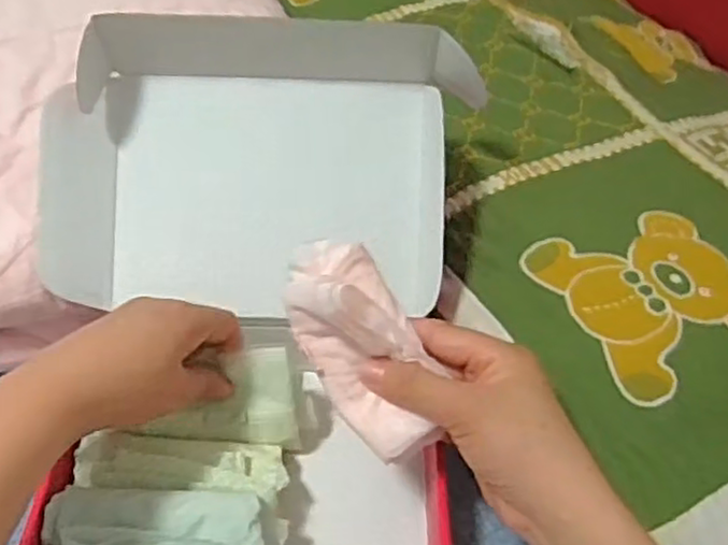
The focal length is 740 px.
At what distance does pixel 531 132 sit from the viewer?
0.507 meters

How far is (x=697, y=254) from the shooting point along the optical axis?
0.419 meters

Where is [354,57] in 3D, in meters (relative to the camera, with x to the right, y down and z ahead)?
(-0.006, -0.130, 0.447)

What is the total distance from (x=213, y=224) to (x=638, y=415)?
0.898ft

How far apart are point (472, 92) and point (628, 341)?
0.167 meters

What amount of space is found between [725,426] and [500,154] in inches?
8.45

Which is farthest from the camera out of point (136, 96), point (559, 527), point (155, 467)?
point (136, 96)

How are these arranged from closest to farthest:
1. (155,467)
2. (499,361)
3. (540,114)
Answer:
1. (499,361)
2. (155,467)
3. (540,114)

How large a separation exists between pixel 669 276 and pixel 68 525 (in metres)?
0.338

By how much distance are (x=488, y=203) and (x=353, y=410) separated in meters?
0.173

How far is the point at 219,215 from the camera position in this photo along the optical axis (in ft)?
1.549

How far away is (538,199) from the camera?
459 millimetres

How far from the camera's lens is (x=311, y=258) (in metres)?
0.348

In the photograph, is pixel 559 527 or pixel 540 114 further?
pixel 540 114

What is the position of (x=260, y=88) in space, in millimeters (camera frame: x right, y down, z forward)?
(-65, -115, 463)

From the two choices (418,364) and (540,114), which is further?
(540,114)

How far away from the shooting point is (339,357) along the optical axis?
365mm

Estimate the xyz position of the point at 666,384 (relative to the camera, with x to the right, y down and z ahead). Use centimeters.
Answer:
(15.5, 5.7, 38.0)

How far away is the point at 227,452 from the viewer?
40.4 centimetres

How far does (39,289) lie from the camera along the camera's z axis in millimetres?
442

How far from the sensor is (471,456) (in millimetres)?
332

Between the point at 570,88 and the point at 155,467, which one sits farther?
the point at 570,88

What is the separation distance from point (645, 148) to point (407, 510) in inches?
10.89
